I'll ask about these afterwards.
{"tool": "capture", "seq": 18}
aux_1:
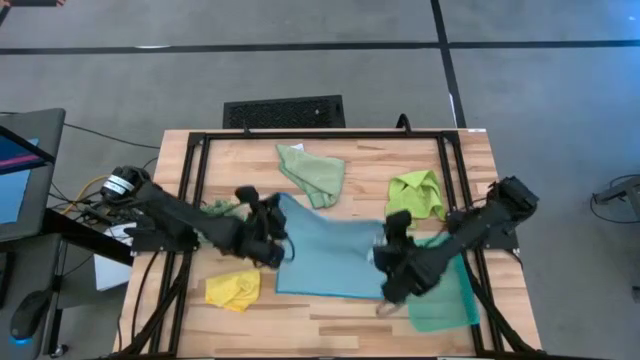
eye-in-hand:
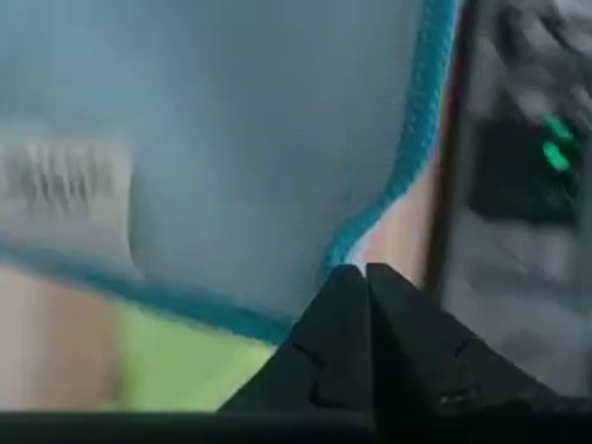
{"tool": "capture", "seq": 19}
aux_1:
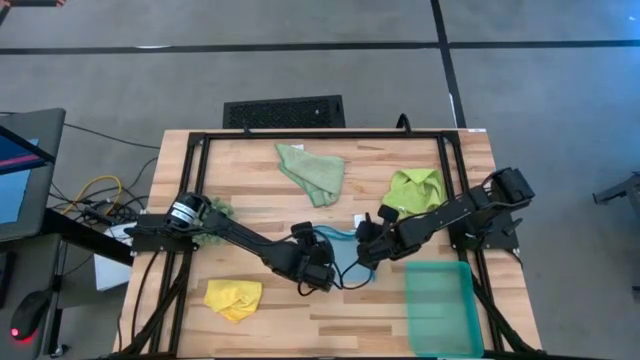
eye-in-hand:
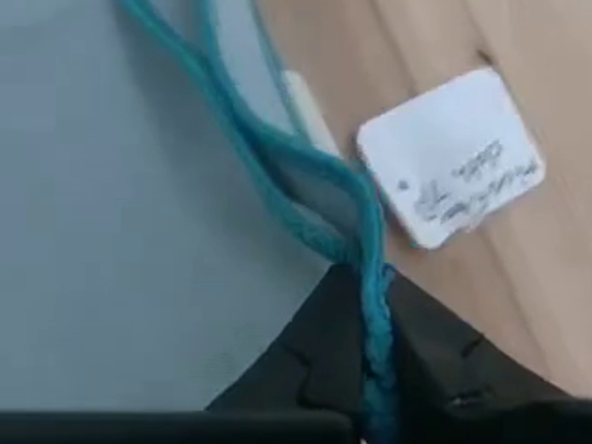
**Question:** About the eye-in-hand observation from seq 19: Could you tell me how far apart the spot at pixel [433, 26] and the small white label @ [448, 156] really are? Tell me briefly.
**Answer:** I get 0.04 metres.

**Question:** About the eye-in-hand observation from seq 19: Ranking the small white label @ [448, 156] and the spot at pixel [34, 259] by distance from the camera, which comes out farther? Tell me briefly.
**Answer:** It would be the small white label @ [448, 156].

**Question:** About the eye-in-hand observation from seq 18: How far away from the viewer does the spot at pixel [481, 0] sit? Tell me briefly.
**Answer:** Approximately 0.52 metres.

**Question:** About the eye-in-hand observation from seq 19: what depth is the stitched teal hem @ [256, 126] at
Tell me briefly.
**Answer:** Its depth is about 0.14 metres.

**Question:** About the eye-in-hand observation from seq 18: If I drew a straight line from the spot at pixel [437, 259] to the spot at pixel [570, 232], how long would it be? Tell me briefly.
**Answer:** About 2.56 metres, straight-line.

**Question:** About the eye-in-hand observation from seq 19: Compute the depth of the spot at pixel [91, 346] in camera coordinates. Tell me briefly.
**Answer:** 0.13 metres from the camera.

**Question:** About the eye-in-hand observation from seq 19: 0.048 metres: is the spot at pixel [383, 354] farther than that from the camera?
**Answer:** yes

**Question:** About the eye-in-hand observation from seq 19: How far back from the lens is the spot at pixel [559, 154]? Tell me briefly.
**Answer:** About 0.17 metres.

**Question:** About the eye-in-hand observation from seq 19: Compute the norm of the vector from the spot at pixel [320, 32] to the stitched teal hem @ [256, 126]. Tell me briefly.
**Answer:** Approximately 0.03 metres.

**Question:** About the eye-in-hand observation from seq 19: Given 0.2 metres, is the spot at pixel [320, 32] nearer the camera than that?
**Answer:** yes

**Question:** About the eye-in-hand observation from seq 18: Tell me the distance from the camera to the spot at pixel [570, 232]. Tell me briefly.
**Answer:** Somewhere near 2.81 metres.

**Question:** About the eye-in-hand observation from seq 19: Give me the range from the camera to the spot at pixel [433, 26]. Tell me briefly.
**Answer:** I'd estimate 0.16 metres.

